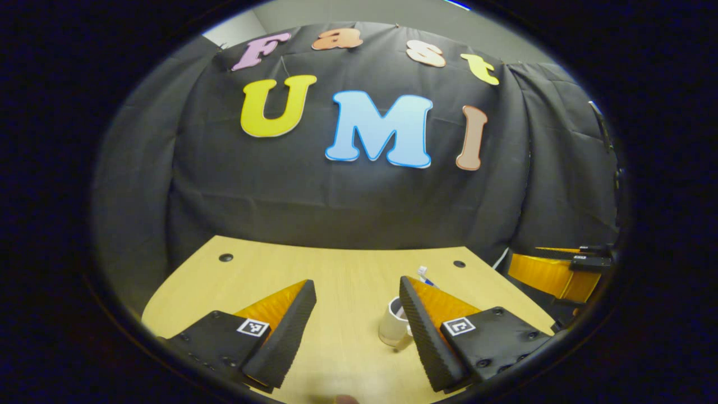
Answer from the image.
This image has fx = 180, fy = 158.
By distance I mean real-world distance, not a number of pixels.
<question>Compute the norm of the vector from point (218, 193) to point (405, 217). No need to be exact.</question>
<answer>Roughly 78 cm</answer>
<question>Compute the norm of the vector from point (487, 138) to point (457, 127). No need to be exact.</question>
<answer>Roughly 18 cm</answer>
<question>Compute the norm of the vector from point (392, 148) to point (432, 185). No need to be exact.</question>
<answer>Roughly 22 cm</answer>
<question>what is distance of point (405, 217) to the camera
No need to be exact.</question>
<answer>Roughly 67 cm</answer>
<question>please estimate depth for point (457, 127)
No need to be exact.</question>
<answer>Roughly 54 cm</answer>
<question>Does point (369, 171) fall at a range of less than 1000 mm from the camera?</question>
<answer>Yes</answer>
